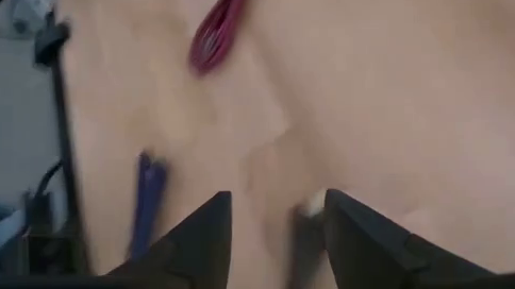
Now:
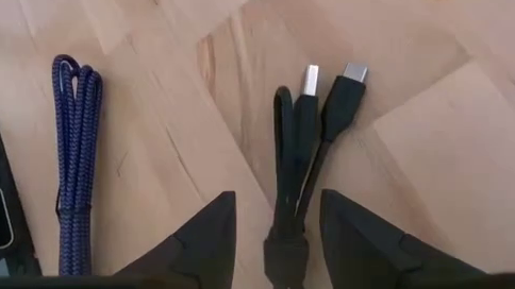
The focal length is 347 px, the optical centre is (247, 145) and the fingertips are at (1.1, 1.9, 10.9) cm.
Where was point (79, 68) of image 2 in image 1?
[150, 164]
